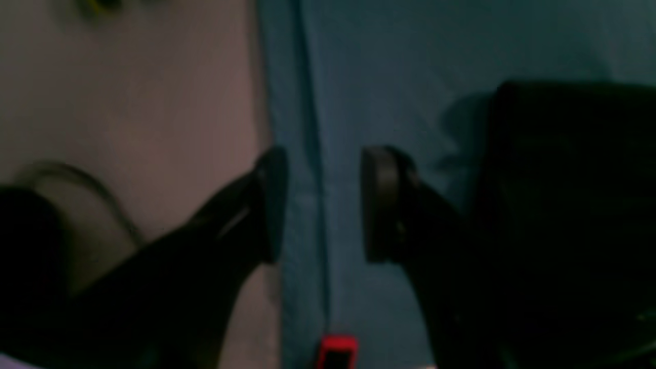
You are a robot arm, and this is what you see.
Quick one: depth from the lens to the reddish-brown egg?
reddish-brown egg not found
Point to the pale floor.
(128, 102)
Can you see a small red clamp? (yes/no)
yes
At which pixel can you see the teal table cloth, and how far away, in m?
(390, 77), 0.180 m
